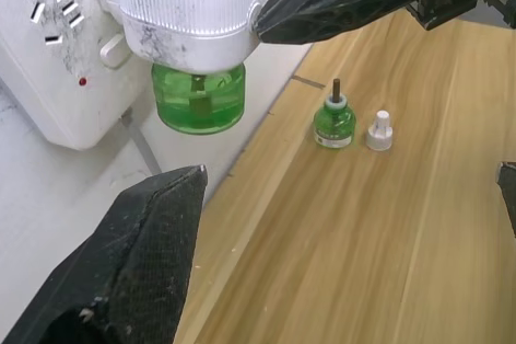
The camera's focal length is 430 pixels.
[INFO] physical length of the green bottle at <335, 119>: 7.0 cm
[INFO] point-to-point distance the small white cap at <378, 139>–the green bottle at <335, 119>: 4.9 cm
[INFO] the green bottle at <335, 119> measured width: 4.0 cm
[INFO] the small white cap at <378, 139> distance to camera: 44.3 cm
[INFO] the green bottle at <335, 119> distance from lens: 43.7 cm
